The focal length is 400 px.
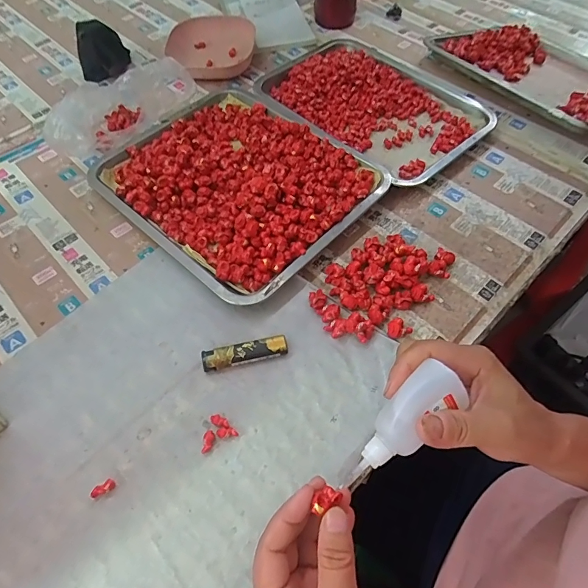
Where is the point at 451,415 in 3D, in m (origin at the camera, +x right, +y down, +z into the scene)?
(0.099, 0.077, 0.255)

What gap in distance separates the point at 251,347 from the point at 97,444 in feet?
0.50

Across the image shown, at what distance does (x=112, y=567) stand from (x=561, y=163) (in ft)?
2.11

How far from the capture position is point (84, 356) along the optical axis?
0.39 meters

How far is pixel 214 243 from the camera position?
1.498ft

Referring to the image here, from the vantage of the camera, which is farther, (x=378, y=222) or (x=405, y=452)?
(x=378, y=222)

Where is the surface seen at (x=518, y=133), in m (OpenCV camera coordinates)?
(0.312, -0.224, 0.561)

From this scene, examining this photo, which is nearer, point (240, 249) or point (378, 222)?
point (240, 249)

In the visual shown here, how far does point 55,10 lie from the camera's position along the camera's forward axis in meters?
0.76

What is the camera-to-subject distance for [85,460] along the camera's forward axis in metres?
0.34

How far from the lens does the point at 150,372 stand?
0.38 meters

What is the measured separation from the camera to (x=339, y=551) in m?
0.24

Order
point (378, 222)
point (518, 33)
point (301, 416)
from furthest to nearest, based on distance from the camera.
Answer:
point (518, 33) > point (378, 222) > point (301, 416)

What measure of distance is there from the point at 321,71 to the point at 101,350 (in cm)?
49.2

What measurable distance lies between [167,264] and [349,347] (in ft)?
0.72

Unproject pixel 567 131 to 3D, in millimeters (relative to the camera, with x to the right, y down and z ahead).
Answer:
(359, -214, 530)

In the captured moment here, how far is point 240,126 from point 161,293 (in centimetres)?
27.3

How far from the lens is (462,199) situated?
1.628ft

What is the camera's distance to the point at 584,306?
0.70m

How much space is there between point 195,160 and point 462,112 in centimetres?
37.8

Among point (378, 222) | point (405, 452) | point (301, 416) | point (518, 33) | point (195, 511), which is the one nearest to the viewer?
point (405, 452)

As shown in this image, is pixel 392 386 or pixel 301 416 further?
pixel 301 416

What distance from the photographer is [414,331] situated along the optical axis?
1.314 feet
